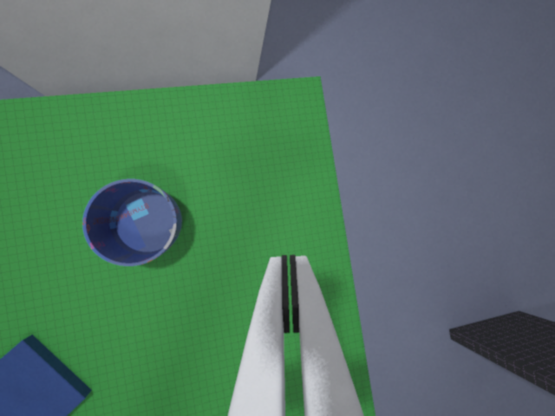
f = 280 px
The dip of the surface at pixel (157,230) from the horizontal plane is 0°.
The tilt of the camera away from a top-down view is 10°.
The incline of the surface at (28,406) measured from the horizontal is 0°.
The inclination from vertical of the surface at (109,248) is 3°.
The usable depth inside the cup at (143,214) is 6.9 cm.
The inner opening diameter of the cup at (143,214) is 9.2 cm.
